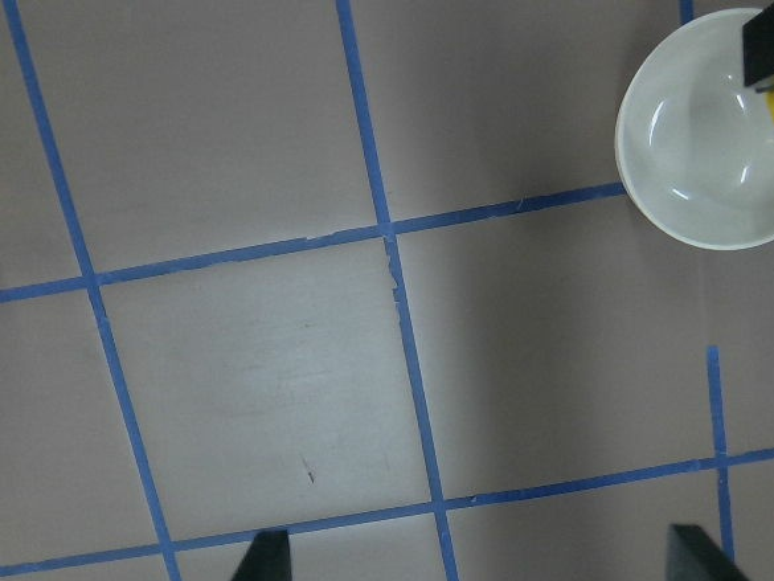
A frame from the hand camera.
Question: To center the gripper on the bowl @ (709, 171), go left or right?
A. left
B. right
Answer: B.

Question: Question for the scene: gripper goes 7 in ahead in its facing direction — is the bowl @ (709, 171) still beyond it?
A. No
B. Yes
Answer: B.

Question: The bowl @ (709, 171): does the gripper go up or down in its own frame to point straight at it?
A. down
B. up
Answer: B.

